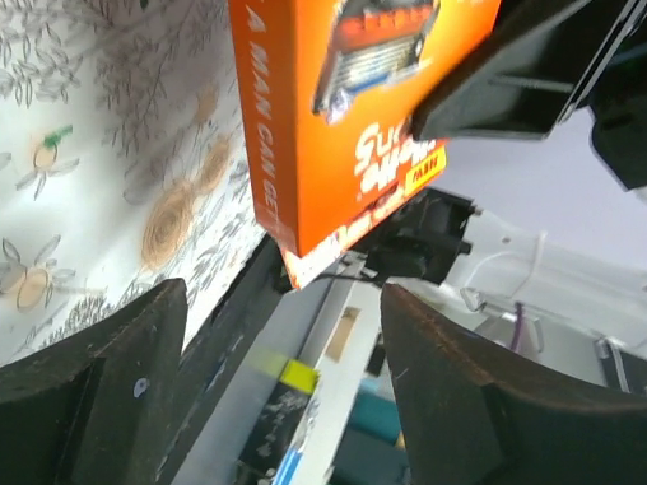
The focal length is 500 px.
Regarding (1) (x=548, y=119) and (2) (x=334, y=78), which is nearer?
(2) (x=334, y=78)

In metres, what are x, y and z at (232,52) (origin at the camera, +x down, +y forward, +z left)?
(-0.082, 0.212, 0.040)

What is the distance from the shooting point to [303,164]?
5.55 inches

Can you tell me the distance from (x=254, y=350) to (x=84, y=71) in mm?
406

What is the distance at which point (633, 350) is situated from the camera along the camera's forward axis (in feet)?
1.467

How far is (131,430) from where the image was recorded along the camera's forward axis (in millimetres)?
95

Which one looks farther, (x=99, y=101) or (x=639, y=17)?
(x=639, y=17)

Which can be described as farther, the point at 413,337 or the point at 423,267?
the point at 423,267

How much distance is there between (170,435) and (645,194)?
0.349m

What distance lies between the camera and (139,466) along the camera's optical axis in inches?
3.96

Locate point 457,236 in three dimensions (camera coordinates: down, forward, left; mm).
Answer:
(-6, 460, -120)

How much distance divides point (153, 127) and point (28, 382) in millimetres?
123

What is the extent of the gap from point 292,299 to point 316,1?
0.521 metres

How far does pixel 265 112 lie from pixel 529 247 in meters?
0.387

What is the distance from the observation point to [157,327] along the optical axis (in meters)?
0.113

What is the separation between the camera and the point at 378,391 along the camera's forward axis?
2.777 meters

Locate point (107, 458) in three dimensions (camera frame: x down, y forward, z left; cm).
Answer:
(3.7, 8.3, 3.7)

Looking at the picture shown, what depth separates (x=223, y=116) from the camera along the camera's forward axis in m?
0.229

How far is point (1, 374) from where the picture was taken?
0.245ft

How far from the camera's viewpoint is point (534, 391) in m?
0.071

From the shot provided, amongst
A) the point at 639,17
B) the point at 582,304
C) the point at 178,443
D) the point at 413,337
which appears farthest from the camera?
the point at 582,304

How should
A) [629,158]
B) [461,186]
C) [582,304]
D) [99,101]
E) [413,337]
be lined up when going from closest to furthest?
[413,337] → [99,101] → [629,158] → [582,304] → [461,186]
